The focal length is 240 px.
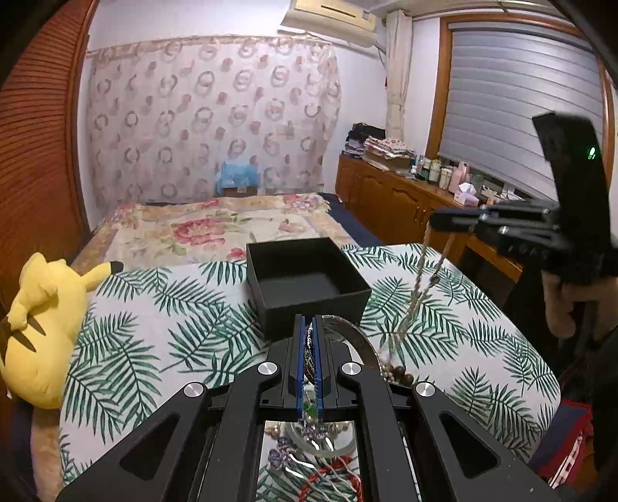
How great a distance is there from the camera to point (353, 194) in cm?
209.3

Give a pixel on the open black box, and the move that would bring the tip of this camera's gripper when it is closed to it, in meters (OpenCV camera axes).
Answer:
(340, 309), offset (0.037, 0.019, 0.139)

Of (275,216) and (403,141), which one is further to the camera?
(403,141)

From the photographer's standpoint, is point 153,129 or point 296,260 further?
point 153,129

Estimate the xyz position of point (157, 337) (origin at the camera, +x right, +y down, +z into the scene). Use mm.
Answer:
(-182, 90, 234)

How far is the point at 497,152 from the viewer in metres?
1.16

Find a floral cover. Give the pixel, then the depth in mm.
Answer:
[216, 228], 1086 mm

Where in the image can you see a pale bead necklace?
(415, 294)

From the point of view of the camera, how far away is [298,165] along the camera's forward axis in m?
2.07

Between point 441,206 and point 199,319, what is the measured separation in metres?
1.44

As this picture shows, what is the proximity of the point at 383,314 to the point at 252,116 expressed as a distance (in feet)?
6.58

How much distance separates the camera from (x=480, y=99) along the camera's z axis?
112.5 cm

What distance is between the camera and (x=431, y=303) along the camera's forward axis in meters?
0.35

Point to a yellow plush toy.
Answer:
(39,328)

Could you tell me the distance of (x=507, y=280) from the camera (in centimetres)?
94.4

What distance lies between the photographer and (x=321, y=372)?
0.260 ft

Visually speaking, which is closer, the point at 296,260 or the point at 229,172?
the point at 296,260

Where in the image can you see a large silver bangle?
(357,336)

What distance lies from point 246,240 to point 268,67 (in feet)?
5.34

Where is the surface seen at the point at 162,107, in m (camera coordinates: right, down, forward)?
(-1.182, -1.257, 1.335)

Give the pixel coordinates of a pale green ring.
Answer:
[328, 446]

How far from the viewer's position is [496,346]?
0.27 meters

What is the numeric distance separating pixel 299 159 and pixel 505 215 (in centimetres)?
211.5
